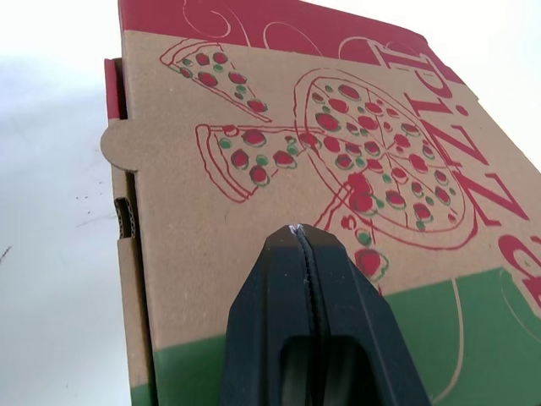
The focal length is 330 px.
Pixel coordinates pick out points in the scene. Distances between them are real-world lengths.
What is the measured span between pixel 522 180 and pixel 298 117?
0.126 meters

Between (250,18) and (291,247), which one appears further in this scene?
(250,18)

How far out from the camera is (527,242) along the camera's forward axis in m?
0.148

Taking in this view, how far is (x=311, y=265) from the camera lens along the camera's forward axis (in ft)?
0.251

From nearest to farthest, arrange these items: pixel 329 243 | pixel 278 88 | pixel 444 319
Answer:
pixel 329 243 → pixel 444 319 → pixel 278 88

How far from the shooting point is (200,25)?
144mm

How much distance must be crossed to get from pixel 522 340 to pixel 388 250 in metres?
0.059

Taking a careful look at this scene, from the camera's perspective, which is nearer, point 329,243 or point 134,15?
point 329,243

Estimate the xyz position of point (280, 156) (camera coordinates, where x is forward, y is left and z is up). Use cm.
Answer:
(12.3, -0.3, 1.8)

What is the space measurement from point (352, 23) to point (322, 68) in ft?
0.194

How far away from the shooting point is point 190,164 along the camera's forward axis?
0.355ft

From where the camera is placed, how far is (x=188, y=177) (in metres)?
0.106

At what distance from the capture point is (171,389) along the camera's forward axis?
76 mm

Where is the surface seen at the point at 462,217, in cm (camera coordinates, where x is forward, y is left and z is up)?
(13.9, -8.1, -0.6)

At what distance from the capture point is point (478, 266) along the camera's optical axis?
128mm

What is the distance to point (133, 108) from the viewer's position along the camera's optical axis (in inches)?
4.45

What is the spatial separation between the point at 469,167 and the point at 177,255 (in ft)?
0.474

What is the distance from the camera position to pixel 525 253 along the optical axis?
0.469 feet

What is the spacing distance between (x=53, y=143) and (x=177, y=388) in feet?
0.637

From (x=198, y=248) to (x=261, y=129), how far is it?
2.13 inches

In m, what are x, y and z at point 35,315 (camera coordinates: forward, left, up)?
(0.155, 0.113, -0.053)

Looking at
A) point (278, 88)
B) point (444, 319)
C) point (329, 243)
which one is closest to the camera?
point (329, 243)

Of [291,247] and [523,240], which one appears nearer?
[291,247]
